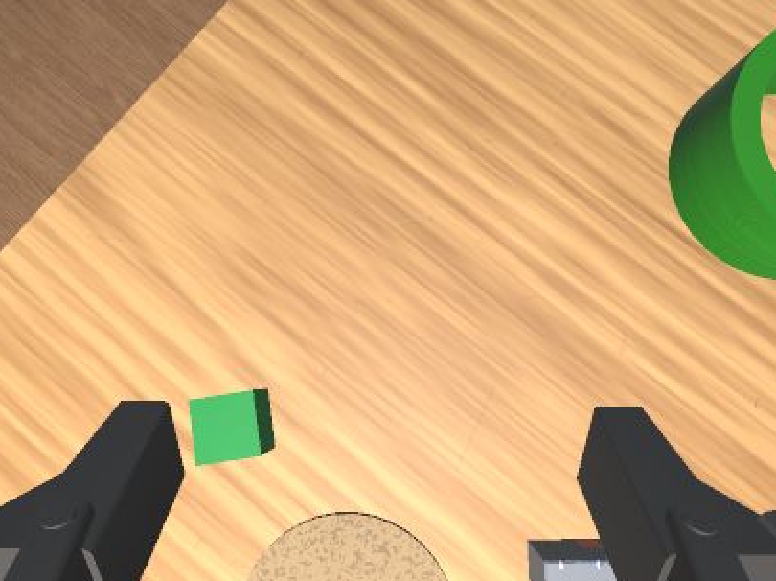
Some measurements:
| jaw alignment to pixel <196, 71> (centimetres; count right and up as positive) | -8.9, 4.3 |
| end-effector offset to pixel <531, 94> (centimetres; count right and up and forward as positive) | 6.8, 3.5, 19.0 |
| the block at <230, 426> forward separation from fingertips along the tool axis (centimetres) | 8.3 |
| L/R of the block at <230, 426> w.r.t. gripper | left |
